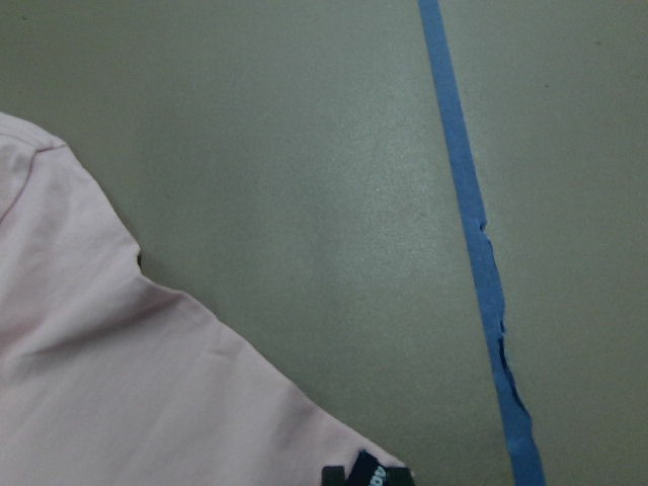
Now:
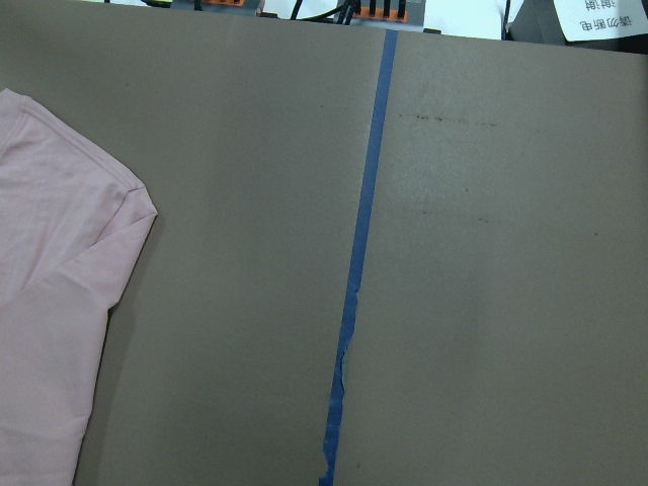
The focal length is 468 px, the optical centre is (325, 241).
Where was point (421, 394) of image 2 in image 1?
out of view
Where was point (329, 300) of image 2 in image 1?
[437, 255]
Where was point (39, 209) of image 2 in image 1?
out of view
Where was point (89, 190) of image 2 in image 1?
out of view
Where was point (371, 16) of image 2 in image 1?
out of view
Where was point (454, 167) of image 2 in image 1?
[562, 21]
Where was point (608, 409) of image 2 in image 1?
out of view
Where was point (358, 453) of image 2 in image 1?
out of view
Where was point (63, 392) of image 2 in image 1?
out of view
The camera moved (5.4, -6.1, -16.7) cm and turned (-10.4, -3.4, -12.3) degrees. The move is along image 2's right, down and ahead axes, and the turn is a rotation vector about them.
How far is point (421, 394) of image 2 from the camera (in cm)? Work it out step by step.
In image 1: out of view, so can't triangulate
Estimated depth ≈ 33.2 cm
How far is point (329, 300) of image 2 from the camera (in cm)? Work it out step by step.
In image 1: (437, 255)
Lens distortion: small
Without the rotation = (437, 255) rotated by (10.4, 3.4, 12.3) degrees = (471, 197)
Disparity in x = 471 - 329 = 142 px
Pixels from centre = 471 - 325 = 146 px
Depth = (focal length · move right - pixels from centre · move ahead) / disparity = (468 · 5.4 - 146 · (-16.7)) / 142 = (2527.2 - (-2438.2)) / 142 = 4965.4 / 142 = 35.0 cm
